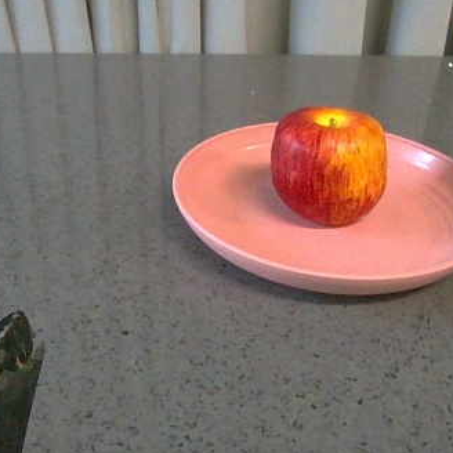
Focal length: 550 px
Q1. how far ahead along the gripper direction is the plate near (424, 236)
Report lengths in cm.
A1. Still 19.8 cm.

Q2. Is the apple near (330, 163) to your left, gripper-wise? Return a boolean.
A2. false

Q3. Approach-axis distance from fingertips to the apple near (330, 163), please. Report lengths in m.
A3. 0.196 m in the pointing direction.

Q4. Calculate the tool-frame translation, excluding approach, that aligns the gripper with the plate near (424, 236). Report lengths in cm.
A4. Move the gripper 12.5 cm to the right and 11.4 cm down.

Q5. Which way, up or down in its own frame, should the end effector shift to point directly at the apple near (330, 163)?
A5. In gripper coordinates, the vertical direction toward the apple near (330, 163) is down.

